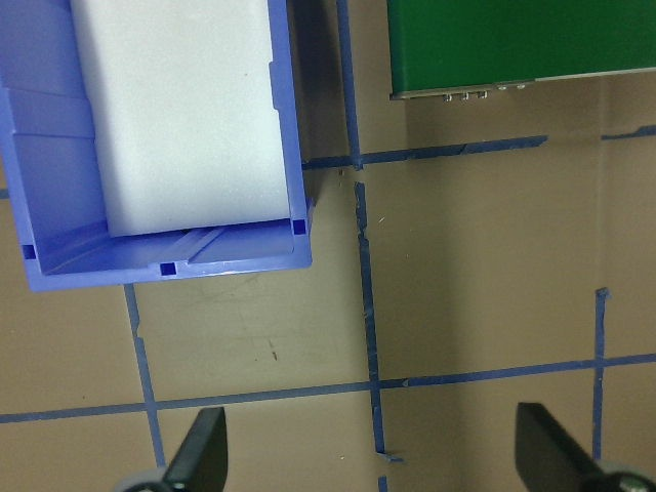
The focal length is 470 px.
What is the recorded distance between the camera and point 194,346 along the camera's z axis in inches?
19.72

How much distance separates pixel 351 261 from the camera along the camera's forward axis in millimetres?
481

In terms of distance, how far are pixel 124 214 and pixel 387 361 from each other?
0.986 ft

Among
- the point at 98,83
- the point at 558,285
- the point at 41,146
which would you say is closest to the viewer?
the point at 41,146

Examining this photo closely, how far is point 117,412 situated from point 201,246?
265mm

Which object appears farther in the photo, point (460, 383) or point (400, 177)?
point (460, 383)

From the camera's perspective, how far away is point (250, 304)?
1.611 feet

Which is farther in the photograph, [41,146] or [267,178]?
[267,178]

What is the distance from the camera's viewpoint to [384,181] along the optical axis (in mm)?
463

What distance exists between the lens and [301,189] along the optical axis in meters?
0.33

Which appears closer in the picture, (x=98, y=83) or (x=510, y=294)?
(x=98, y=83)

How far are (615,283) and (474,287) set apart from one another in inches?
5.74

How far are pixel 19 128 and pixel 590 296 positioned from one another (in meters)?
0.53

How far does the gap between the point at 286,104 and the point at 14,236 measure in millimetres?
338

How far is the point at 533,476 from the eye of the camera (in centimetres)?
12.8

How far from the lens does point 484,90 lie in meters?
0.38

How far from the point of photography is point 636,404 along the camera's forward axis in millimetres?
518

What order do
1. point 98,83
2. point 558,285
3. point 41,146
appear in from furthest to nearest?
point 558,285, point 98,83, point 41,146

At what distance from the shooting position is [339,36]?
1.425ft

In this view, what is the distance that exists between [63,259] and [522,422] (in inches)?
13.70

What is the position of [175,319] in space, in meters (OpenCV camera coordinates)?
(-0.163, 0.076, 0.494)

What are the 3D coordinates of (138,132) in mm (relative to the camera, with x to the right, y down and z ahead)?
(-172, -101, 423)

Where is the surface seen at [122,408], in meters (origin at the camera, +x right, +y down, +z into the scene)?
(-0.228, 0.177, 0.517)
